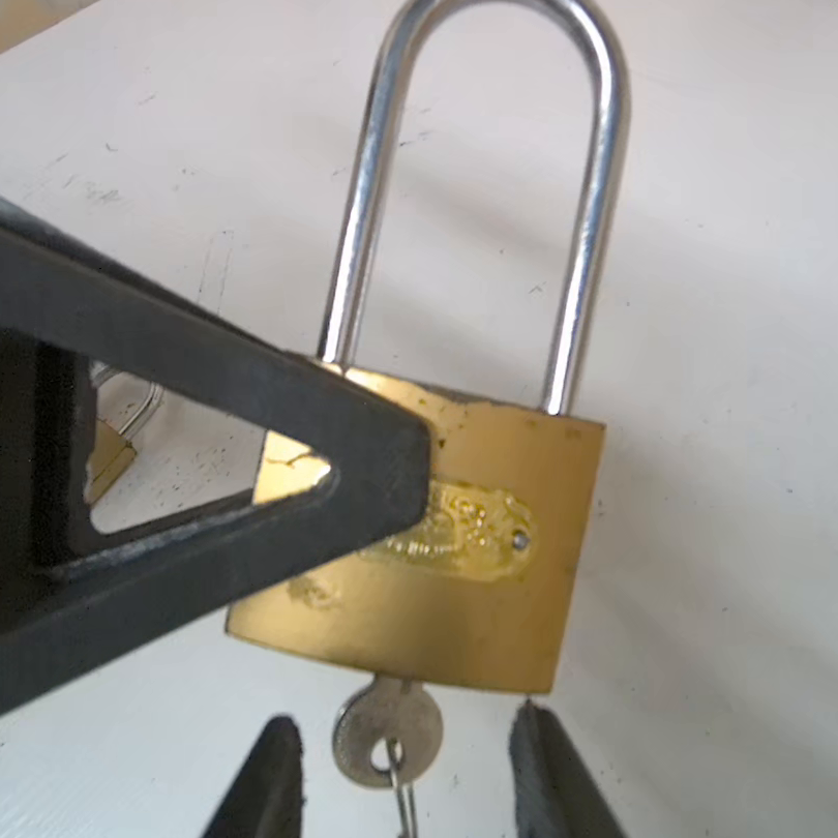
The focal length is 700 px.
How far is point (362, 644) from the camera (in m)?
0.115
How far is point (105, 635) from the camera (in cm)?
9.7
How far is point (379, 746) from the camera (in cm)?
12.3
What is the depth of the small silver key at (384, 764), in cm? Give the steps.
Real size ~ 1.7 cm
Opposite edges: (333, 754), (423, 773)
Apparent size = sqrt((423 - 333)**2 + (773 - 754)**2) = 92 px
Distance = focal length * real size / apparent size = 700 * 1.7 / 92 = 12.9 cm
